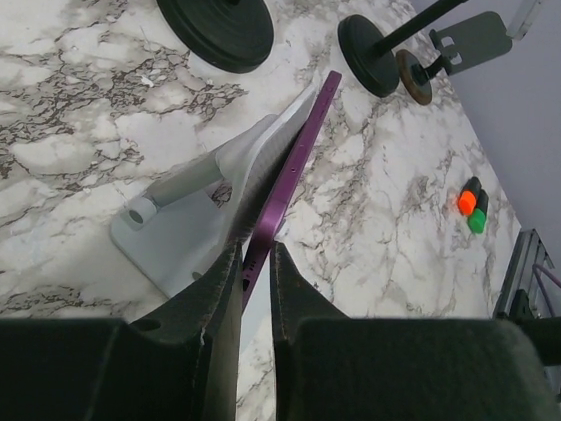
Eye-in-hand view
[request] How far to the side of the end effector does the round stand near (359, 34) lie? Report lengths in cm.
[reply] 11.2 cm right
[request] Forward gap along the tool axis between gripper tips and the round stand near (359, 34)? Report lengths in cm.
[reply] About 39.1 cm
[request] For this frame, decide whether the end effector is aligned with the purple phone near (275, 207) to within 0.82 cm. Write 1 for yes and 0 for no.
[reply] 0
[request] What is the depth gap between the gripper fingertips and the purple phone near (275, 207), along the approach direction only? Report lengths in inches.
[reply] About 0.3 in
